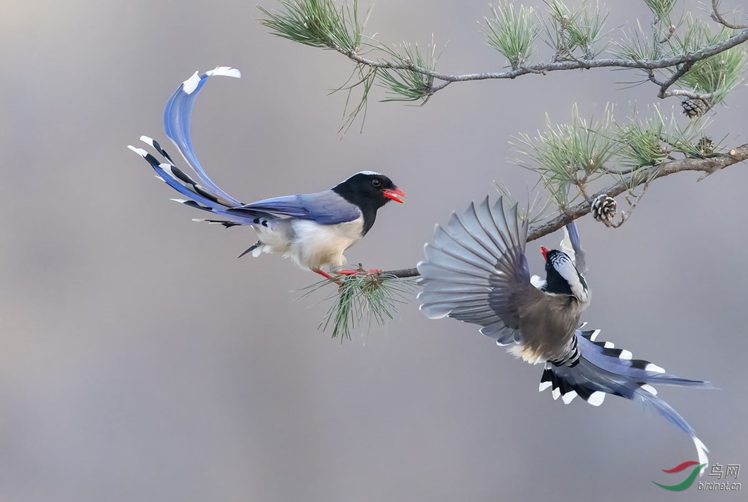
### Can you tell how far the flying blue magpie at (536,309) is from the camera?
Options: 162 cm | 48 cm | 296 cm | 88 cm
162 cm

